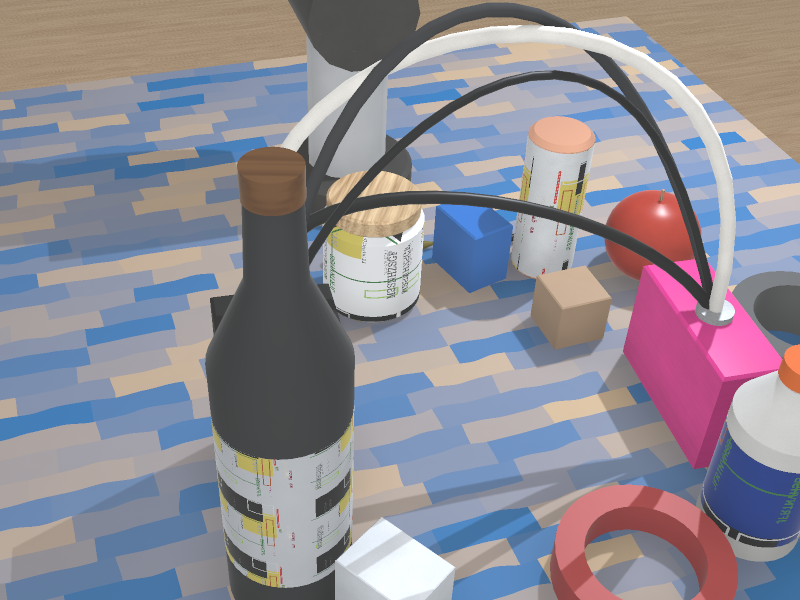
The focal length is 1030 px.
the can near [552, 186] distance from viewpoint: 81.6 centimeters
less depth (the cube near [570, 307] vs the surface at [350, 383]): the surface at [350, 383]
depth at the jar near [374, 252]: 77.8 centimeters
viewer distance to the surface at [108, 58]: 248.3 centimeters
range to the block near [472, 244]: 83.2 centimeters
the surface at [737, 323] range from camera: 71.0 centimeters
